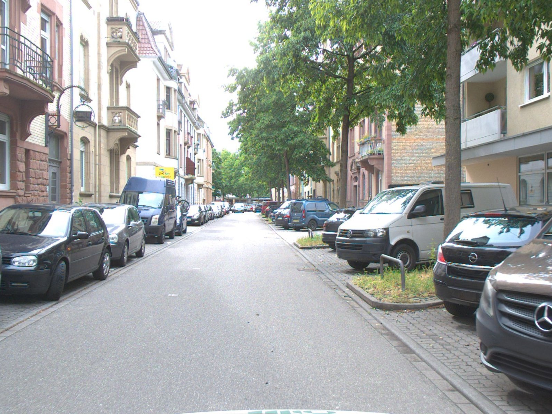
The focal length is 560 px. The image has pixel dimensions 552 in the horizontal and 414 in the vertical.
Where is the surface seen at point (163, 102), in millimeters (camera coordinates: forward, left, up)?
(40885, 8287, 7339)

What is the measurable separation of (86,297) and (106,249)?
2247 millimetres

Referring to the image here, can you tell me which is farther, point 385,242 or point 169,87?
point 169,87

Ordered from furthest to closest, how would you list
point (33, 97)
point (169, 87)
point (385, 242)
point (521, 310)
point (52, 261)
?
point (169, 87), point (33, 97), point (385, 242), point (52, 261), point (521, 310)

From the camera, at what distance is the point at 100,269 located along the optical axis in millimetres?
11012

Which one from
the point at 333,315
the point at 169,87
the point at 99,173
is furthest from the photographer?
the point at 169,87

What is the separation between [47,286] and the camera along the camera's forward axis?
8436mm

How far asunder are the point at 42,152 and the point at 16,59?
127 inches

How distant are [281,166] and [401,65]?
45.9 metres

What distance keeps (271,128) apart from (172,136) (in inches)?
324

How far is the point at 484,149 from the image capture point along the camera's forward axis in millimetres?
19804

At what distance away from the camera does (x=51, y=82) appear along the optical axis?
15795 millimetres

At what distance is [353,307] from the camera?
341 inches

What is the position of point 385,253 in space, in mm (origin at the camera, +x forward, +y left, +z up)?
(12197, -2379, -960)

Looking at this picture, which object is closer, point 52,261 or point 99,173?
point 52,261

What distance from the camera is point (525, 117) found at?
1968cm

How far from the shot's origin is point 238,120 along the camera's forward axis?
47935mm

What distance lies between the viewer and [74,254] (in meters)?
9.32

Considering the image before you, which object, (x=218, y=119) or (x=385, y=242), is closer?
(x=385, y=242)

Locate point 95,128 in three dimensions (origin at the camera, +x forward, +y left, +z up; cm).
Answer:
(2344, 765, 316)

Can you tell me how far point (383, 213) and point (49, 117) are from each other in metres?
11.4

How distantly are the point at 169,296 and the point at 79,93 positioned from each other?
14.5 meters

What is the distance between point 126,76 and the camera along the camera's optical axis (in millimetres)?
28756
